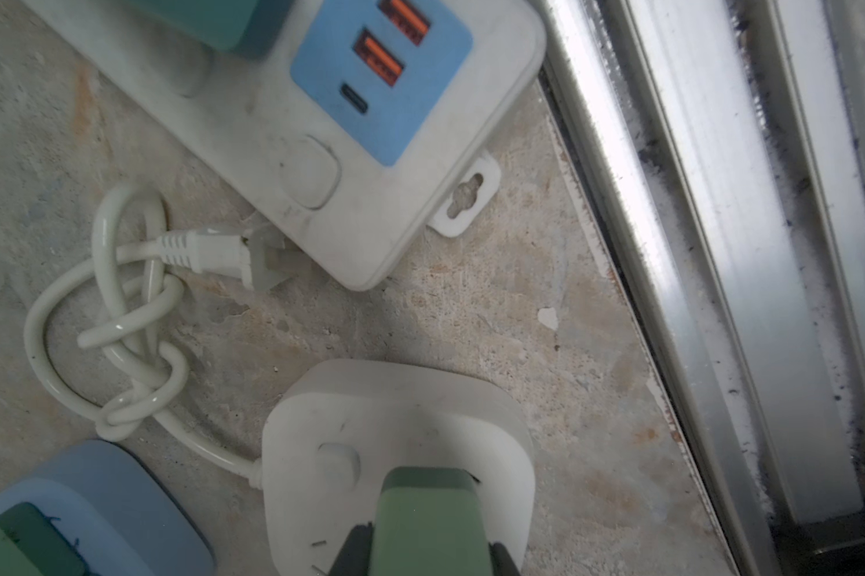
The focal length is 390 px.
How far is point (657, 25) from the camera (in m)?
0.10
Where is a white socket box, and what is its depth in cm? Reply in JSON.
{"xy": [398, 413], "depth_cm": 12.5}
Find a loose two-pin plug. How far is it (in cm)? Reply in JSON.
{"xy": [224, 257], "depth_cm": 12.1}
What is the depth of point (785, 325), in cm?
12.5
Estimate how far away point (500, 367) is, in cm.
14.7
